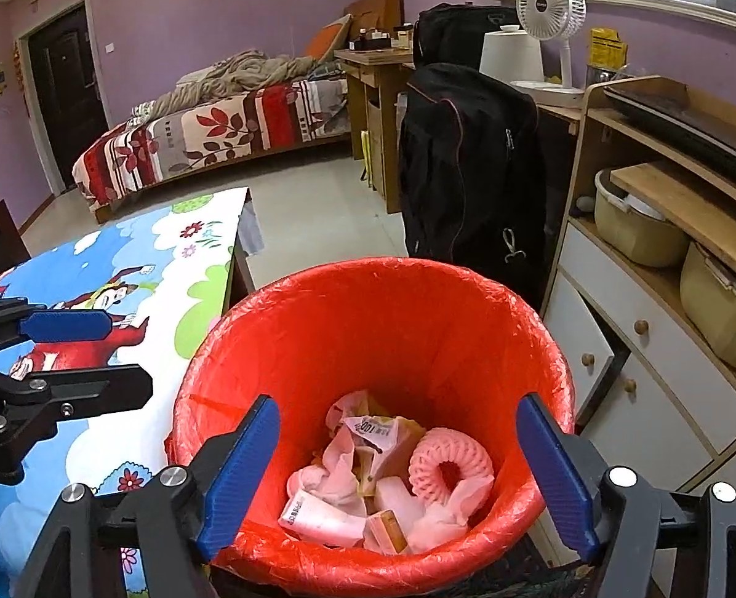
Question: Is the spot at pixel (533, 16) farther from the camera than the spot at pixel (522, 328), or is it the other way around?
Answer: The spot at pixel (533, 16)

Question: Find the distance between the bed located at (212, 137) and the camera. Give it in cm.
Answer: 202.1 centimetres

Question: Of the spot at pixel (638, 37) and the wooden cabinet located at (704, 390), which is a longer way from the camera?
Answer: The spot at pixel (638, 37)

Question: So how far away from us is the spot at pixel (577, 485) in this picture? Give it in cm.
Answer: 6.6 centimetres

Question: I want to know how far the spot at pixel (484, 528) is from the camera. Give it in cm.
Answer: 14.6 centimetres

